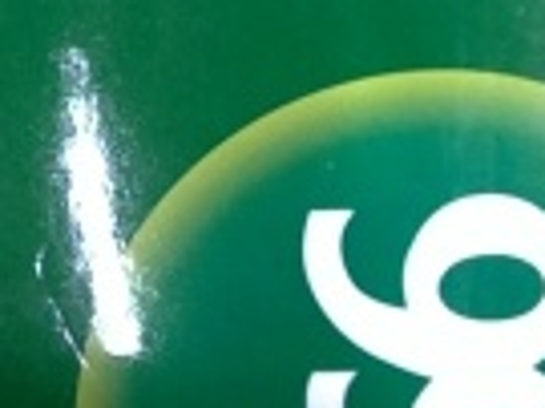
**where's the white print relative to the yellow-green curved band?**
The white print is inside the curve of the yellow-green band.

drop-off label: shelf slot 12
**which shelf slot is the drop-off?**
The drop-off is shelf slot 12.

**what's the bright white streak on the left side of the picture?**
It's a glare reflection off the shiny green surface.

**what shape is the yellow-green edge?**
a curved arc

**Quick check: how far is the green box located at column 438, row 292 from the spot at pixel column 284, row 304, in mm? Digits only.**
12

